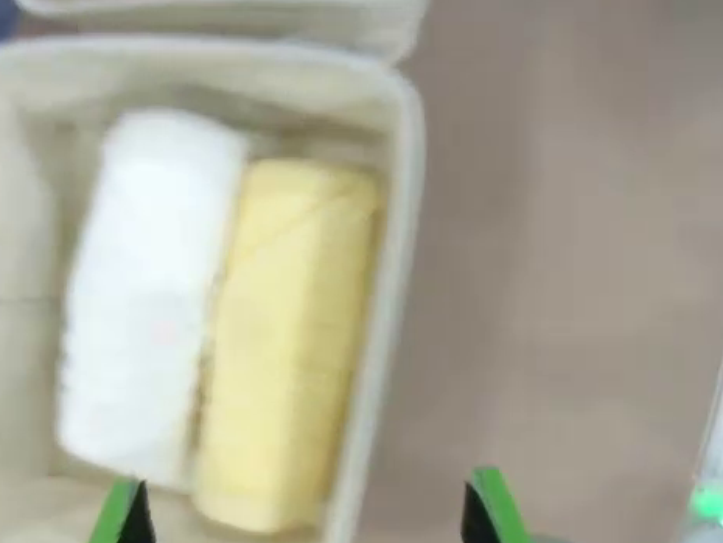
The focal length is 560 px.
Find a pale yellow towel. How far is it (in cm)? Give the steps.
Position in the image: (289, 344)
Edge pixels: (250, 531), (319, 162)
Apparent span = √((319 − 250)² + (531 − 162)²) = 375 px
True span ≈ 21.1 cm
Depth = focal length × true span / apparent span = 560 × 21.1 / 375 = 31.5 cm
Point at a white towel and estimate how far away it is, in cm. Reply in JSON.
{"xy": [148, 297], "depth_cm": 30.0}
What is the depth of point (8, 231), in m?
0.29
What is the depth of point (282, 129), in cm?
34.0
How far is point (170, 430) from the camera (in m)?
0.32
